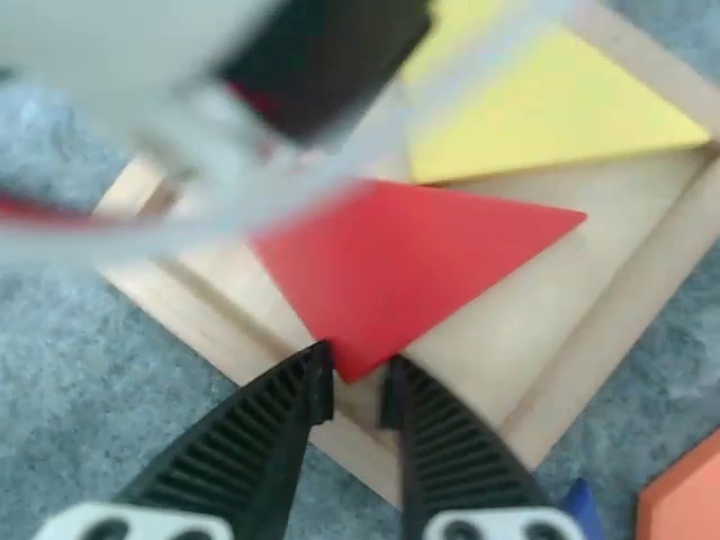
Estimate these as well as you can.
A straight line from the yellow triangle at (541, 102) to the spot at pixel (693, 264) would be 2.1 in long.
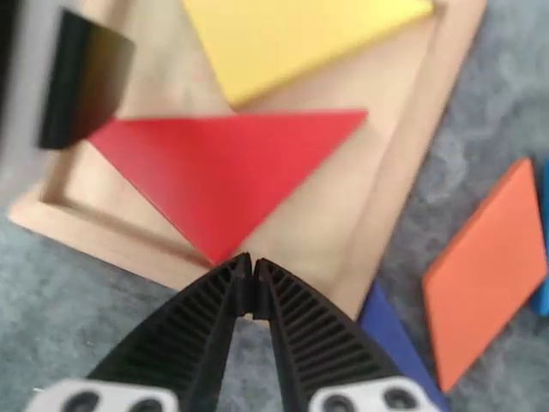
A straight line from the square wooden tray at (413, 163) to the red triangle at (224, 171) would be 2.3 in long.
